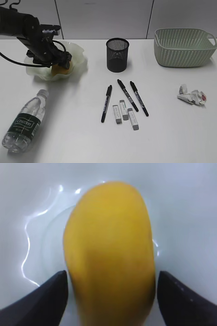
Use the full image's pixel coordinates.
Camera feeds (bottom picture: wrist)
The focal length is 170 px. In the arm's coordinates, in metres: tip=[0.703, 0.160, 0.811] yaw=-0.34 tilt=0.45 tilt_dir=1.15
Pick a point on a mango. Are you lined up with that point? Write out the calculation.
Mango: at (108, 247)
Spot straight below the gripper: (112, 287)
Error right in the image: about -0.004 m
Error up in the image: about 0.028 m
Image right, in the arm's axes = (cos(yaw), sin(yaw)) = (cos(-0.34), sin(-0.34)) = (0.943, -0.333)
Image up, in the arm's axes = (-sin(yaw), cos(yaw)) = (0.333, 0.943)
Move = error right * image right + error up * image up = -0.004 * (0.943, -0.333) + 0.028 * (0.333, 0.943) = (0.006, 0.028) m
New position = tip + move = (0.703, 0.160) + (0.006, 0.028) = (0.709, 0.188) m
Length of the move = sqrt(0.006^2 + 0.028^2) = 0.029 m
Lined up (within 0.02 m)? 0.029 >= 0.02, so no
